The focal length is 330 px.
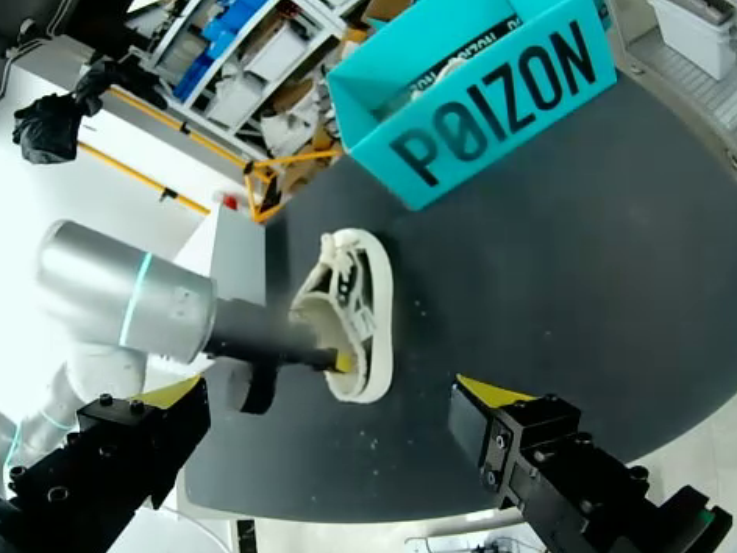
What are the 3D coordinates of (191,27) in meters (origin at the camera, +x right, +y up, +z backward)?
(-1.357, 2.016, -1.796)

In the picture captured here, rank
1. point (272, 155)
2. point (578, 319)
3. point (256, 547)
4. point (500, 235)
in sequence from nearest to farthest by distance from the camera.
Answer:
1. point (578, 319)
2. point (500, 235)
3. point (256, 547)
4. point (272, 155)

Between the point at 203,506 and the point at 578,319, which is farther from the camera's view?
the point at 203,506

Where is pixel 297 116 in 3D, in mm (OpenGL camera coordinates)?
(-533, 1255, -2329)

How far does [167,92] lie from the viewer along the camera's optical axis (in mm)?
1833

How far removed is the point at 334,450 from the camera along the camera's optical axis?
42.0cm

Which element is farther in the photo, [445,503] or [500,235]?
[500,235]

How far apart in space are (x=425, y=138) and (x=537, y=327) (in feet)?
0.843

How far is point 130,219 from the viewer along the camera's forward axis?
5.567 feet

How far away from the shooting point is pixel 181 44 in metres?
1.885

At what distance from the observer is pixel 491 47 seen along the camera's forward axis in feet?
0.930

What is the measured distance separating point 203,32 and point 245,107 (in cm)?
68.4

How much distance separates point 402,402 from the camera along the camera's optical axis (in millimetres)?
389

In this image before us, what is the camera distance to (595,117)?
12.91 inches

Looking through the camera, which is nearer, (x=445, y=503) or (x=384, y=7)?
(x=445, y=503)

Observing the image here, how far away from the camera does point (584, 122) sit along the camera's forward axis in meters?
0.339

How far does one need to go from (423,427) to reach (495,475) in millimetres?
307

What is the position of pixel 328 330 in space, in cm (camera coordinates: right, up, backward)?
(-4.9, -6.8, -40.8)

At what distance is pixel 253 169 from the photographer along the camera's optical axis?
2.398m

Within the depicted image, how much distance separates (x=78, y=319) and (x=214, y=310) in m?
0.138

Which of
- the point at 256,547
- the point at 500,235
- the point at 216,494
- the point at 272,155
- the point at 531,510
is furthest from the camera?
the point at 272,155

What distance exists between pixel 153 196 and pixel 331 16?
5.672ft

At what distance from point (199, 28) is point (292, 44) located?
97.5cm
